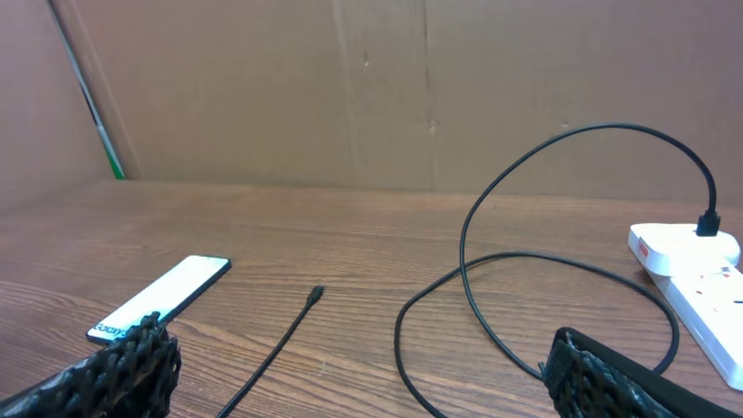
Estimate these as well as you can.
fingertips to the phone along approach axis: 28.4 centimetres
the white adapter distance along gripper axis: 21.5 centimetres
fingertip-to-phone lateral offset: Left 23.6 centimetres
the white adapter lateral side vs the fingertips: Right
